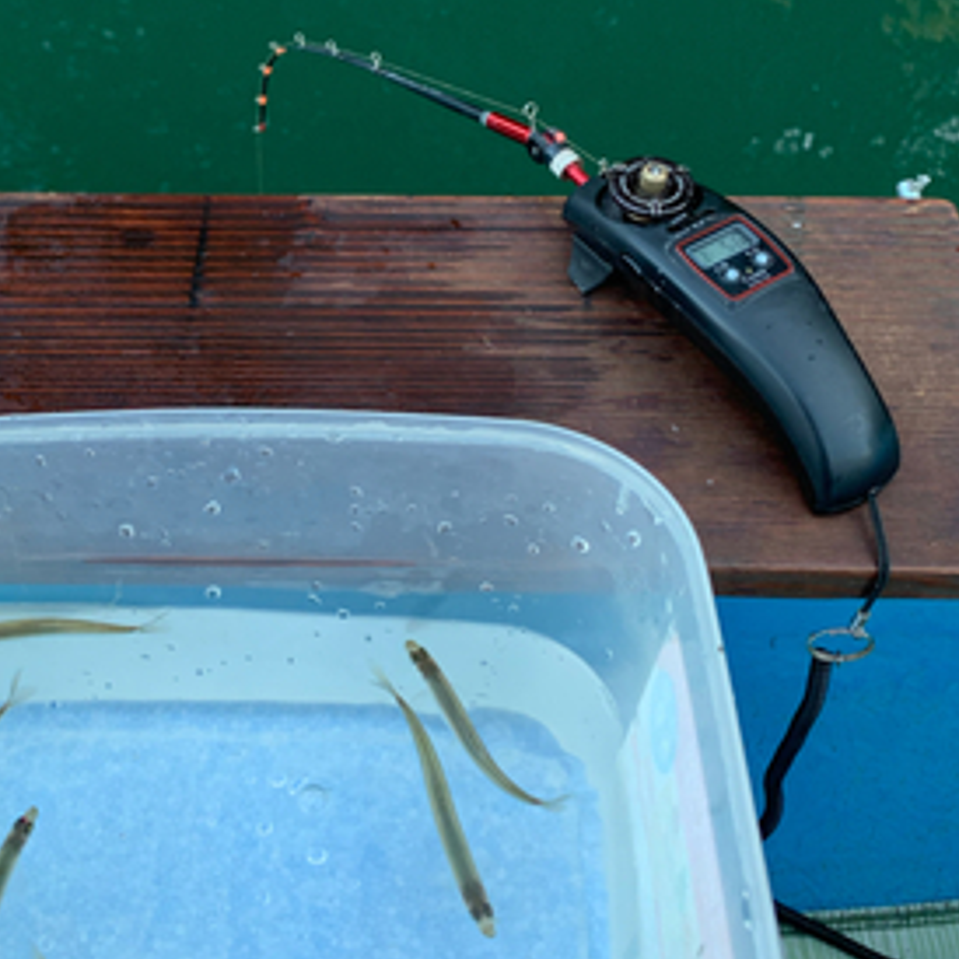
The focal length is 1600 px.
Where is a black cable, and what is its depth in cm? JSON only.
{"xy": [820, 684], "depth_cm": 48.1}
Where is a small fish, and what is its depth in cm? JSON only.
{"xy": [446, 817], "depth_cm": 48.8}
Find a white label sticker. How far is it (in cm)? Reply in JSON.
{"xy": [677, 862], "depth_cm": 43.0}
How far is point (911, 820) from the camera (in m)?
0.584
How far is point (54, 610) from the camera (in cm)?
51.2
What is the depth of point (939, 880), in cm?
61.2
